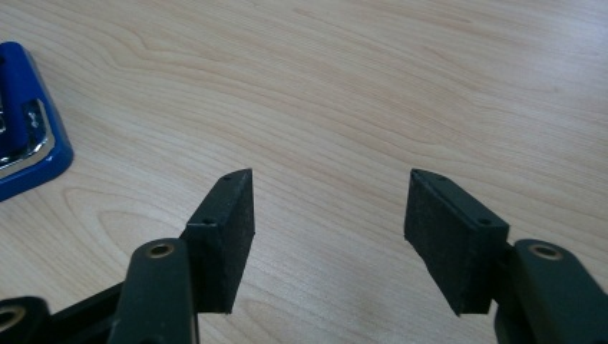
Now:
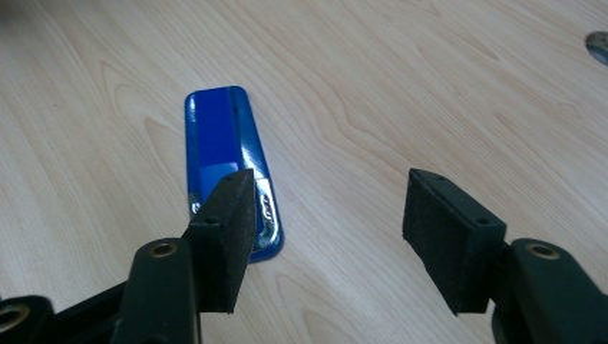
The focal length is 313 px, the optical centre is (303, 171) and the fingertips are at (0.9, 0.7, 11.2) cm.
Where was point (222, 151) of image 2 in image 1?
out of view
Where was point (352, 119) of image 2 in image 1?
[149, 45]
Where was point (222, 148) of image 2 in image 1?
out of view
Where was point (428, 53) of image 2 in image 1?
out of view
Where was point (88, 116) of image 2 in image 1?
out of view
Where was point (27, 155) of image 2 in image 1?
out of view
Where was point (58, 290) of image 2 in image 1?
out of view
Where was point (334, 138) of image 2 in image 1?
[130, 62]
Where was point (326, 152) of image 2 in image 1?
[121, 75]
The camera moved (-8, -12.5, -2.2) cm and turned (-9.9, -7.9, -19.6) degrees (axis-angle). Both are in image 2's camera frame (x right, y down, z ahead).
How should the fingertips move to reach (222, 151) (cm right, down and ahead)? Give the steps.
Same point in image 1: out of view, so can't triangulate
Depth by eye ≈ 21.3 cm
Right of the camera = (x - centre x) * depth / focal length = (222 - 303) * 21.3 / 313 = -5.5 cm
Down from the camera = (y - centre y) * depth / focal length = (151 - 171) * 21.3 / 313 = -1.4 cm
From the fingertips = (right, down, depth) - fingertips = (-5.5, -1.4, 21.3) - (0.9, 0.7, 11.2) = (-6.4, -2.1, 10.1) cm
If I closed now, would that point be between the fingertips? no
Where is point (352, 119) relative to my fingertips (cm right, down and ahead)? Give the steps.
Same point in image 1: (149, 45)
Lens distortion: small
Corrected for the turn = (149, 45) rotated by (9.9, 7.9, 19.6) degrees = (248, -55)
Disparity in y = -55 - 119 = -174 px
Pixels from centre = -55 - 171 = -226 px
Depth = (focal length * move down - pixels from centre * move ahead) / disparity = (313 * (-12.5) - (-226) * (-2.2)) / (-174) = (-3912.5 - 497.2) / (-174) = -4409.7 / (-174) = 25.3 cm
Right of the camera = (x - centre x) * depth / focal length = (352 - 303) * 25.3 / 313 = 4.0 cm
Down from the camera = (y - centre y) * depth / focal length = (119 - 171) * 25.3 / 313 = -4.2 cm
From the fingertips = (right, down, depth) - fingertips = (4.0, -4.2, 25.3) - (0.9, 0.7, 11.2) = (3.1, -4.9, 14.1) cm
If I closed now, would that point be between the fingertips? no
